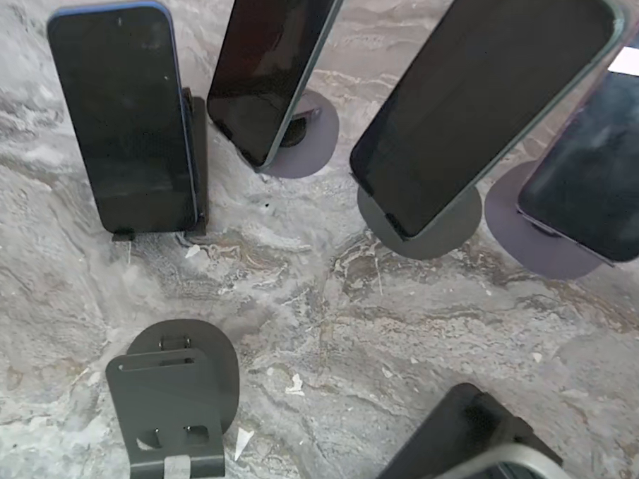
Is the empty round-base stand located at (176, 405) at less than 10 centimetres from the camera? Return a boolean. false
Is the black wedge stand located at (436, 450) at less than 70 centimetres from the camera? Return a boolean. true
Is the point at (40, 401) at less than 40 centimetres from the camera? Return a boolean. true
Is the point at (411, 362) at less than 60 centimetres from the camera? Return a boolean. true
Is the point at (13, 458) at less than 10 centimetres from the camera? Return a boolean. false
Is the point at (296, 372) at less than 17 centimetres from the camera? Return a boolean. false
